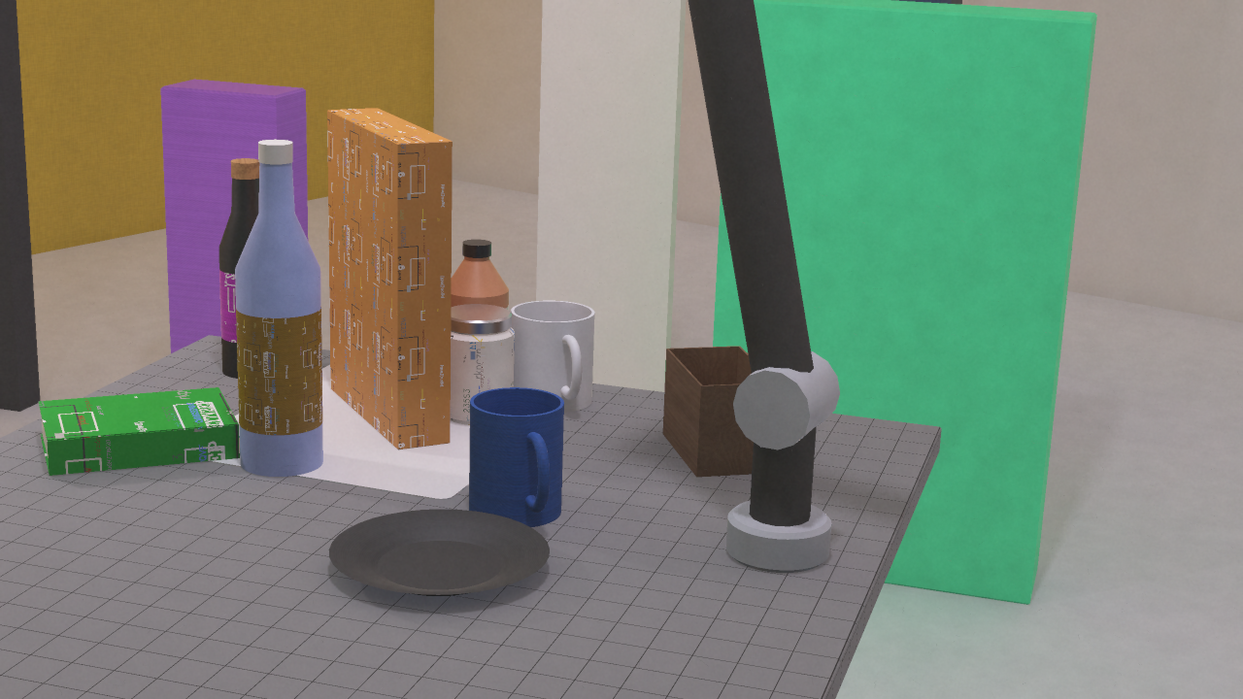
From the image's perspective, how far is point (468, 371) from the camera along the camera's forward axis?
175.9cm

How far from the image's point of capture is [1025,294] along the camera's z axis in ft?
9.002

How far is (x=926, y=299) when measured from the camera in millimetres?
2792

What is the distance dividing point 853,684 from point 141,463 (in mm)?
1286

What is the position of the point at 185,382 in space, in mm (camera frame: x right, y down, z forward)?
(-462, 35, 1889)

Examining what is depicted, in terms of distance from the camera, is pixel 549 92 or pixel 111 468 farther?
pixel 549 92

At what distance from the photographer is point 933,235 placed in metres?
2.762

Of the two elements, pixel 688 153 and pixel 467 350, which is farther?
pixel 688 153

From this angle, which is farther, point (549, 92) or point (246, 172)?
point (549, 92)

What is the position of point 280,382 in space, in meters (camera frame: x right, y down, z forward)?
(-0.307, 0.029, 1.598)

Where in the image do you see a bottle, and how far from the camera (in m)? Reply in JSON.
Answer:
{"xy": [279, 331], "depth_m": 1.585}

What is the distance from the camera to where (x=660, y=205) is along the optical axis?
317.7 cm

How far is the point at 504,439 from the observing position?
59.24 inches

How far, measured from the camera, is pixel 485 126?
19.759ft

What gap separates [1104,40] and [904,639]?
2488mm

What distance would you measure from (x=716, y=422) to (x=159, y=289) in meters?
3.215

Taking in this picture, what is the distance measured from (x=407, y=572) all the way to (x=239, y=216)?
0.597 meters

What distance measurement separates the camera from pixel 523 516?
5.002 feet
